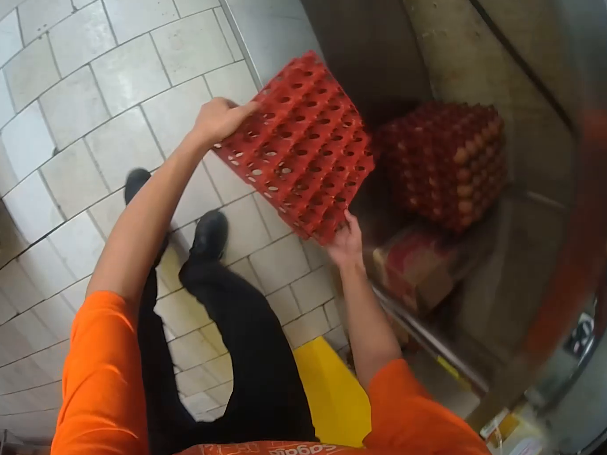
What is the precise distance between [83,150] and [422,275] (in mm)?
1209

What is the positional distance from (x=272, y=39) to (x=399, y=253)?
789 mm

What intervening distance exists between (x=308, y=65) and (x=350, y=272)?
0.409 meters

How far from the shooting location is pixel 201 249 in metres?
0.822

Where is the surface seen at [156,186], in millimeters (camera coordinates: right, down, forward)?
(-157, -43, 260)

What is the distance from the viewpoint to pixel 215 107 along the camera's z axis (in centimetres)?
36.0

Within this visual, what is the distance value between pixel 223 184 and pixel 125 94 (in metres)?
0.423

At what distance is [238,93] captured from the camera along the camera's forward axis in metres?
0.735

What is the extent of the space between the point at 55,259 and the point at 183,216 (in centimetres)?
51.0

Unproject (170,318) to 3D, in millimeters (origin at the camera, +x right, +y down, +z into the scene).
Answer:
(-502, 364, 921)

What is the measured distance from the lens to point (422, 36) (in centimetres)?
76.0

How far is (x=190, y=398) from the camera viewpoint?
1104mm

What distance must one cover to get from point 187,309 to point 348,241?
0.715 m

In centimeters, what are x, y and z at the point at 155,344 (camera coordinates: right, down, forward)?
(-26.5, 22.2, 41.4)

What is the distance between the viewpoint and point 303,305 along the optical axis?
3.830ft

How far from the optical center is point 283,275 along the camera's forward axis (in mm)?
1050

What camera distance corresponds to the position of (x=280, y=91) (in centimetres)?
43.8

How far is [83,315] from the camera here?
16.7 cm
